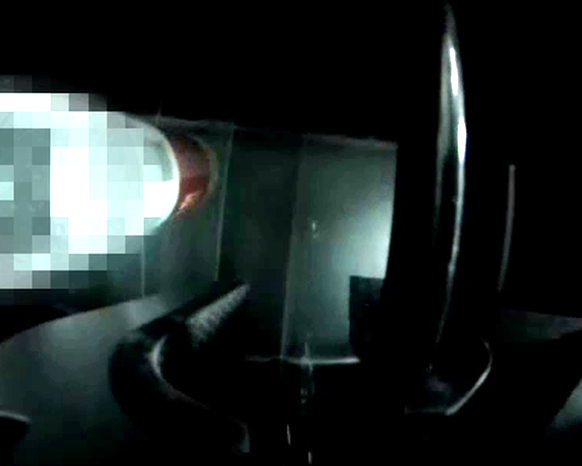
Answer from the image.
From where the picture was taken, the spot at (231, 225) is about 271 millimeters away.
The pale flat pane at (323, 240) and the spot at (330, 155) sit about 101 millimeters from each other.
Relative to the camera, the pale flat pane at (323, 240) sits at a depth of 274 millimeters.
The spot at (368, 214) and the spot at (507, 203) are 245 millimeters apart.
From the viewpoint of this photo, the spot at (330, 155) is 254 millimeters away.
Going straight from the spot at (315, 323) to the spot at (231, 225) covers 157 millimeters.
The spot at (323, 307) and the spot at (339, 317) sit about 26 millimeters from each other.
